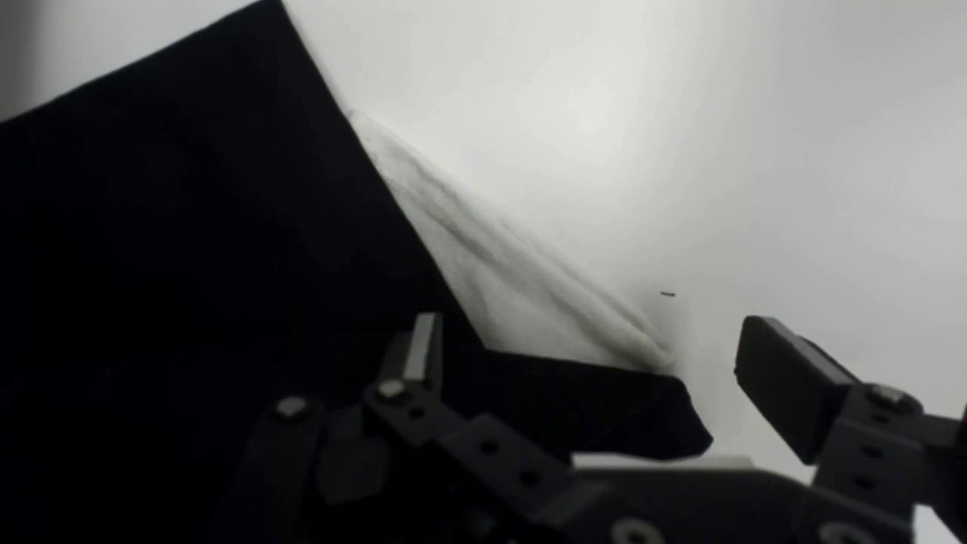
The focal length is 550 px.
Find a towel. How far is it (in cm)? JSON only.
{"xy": [521, 302], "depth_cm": 20.2}
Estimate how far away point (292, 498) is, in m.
0.085
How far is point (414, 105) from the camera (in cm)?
20.5
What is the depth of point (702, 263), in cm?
19.3
